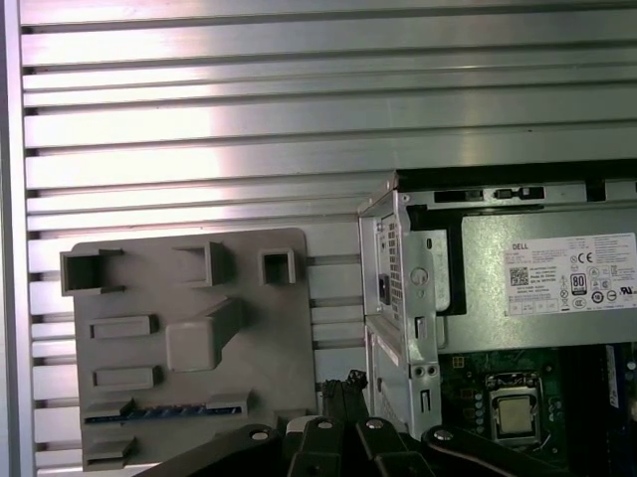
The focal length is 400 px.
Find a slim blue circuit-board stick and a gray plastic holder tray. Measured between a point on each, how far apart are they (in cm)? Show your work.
Slim blue circuit-board stick: pixel (163, 411), depth ≈ 35.1 cm
Gray plastic holder tray: pixel (270, 328), depth ≈ 36.8 cm
Difference across the image ≈ 11.8 cm
Depth difference = 36.8 - 35.1 = 1.7 cm
Total distance = √(difference across the image² + depth difference²) = √(11.8² + 1.7²) = 11.9 cm
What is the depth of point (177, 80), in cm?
38.0
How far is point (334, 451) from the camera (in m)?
0.10
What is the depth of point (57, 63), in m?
0.38
